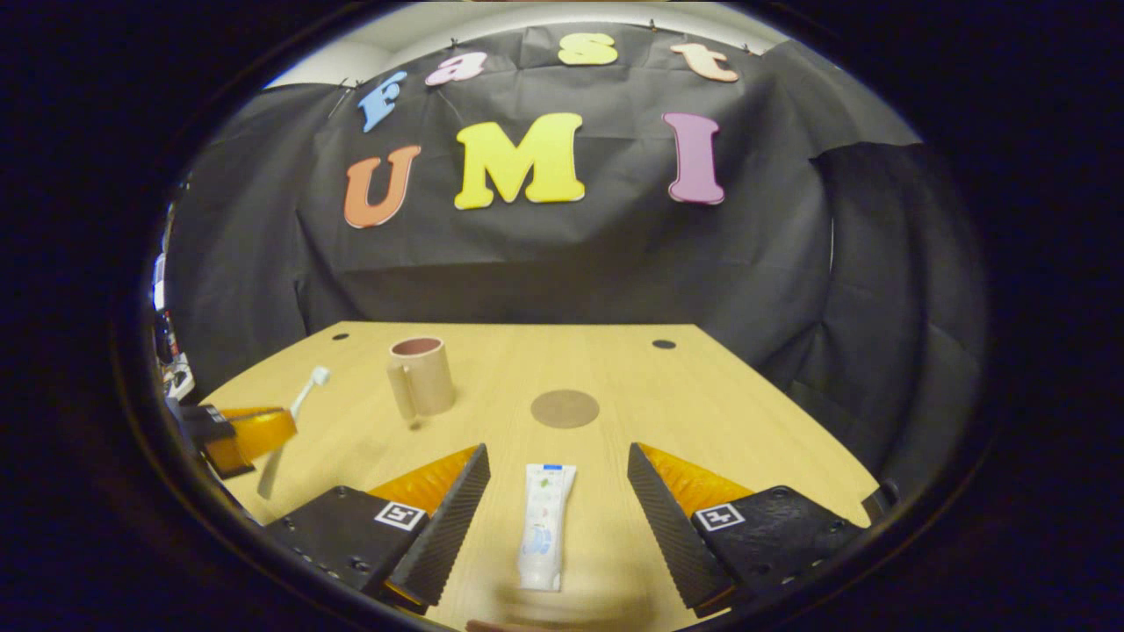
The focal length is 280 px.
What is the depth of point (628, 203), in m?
0.63
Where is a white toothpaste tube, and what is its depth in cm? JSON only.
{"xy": [544, 522], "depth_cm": 16.9}
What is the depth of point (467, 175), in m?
0.66
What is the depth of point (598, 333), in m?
0.66
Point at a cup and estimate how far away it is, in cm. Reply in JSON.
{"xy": [420, 376], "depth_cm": 31.1}
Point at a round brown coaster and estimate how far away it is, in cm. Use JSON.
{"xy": [565, 409], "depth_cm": 35.8}
